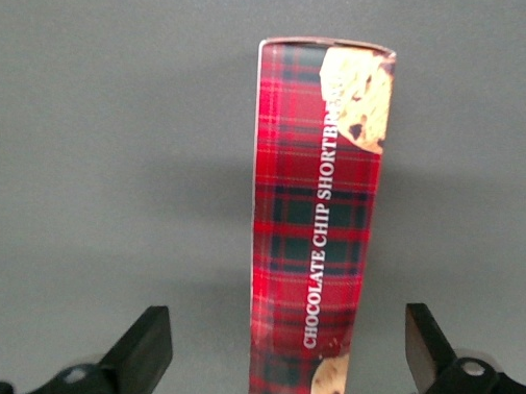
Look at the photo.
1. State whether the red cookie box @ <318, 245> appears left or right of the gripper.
Right.
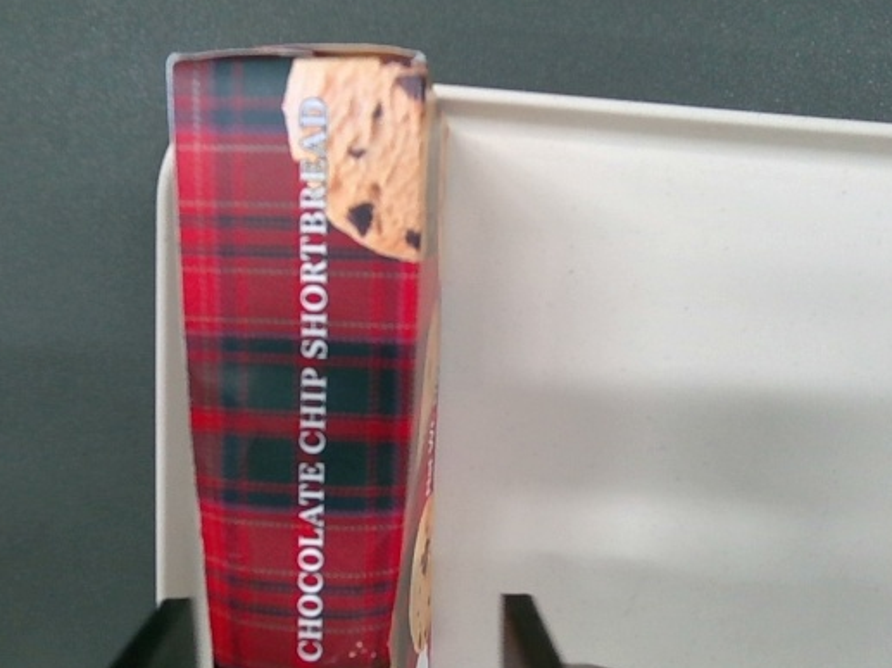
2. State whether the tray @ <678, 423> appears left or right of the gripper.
Right.
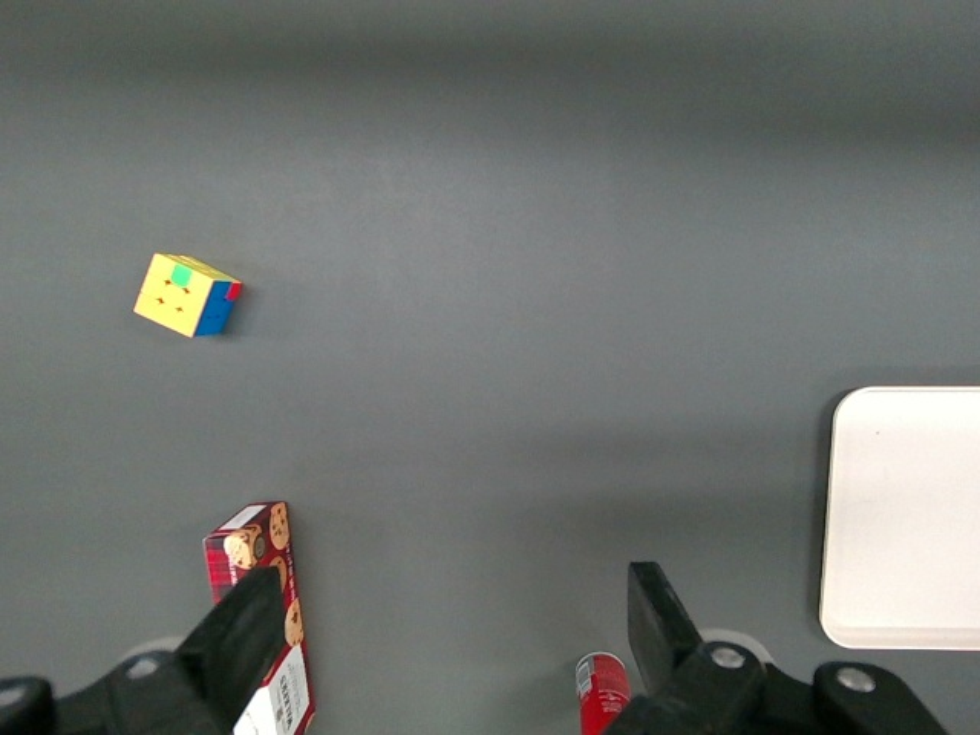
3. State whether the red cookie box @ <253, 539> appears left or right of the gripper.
Left.
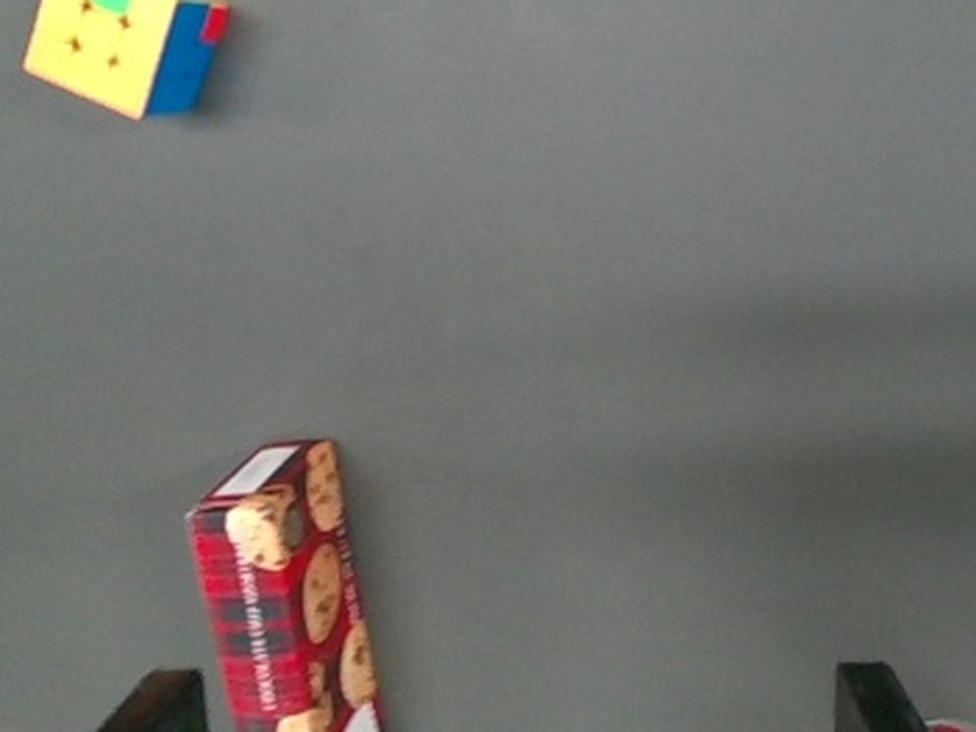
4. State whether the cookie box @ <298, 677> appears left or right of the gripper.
Left.
